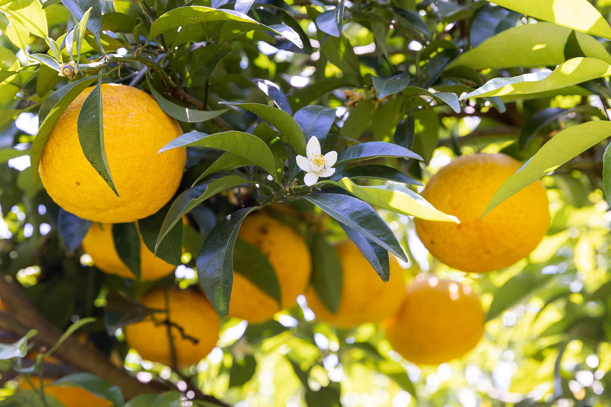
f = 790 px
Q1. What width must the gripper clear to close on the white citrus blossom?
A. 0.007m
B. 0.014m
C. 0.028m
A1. C

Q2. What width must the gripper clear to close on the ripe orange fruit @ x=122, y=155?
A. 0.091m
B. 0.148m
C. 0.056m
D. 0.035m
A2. A

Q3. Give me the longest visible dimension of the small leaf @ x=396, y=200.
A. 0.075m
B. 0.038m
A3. A

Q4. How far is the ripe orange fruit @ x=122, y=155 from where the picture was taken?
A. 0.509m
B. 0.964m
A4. A

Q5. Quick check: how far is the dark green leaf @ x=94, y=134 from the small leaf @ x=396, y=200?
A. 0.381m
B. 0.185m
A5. B

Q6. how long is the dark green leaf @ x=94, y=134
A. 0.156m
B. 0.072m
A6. B

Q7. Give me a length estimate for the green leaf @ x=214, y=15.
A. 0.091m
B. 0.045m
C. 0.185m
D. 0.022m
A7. A

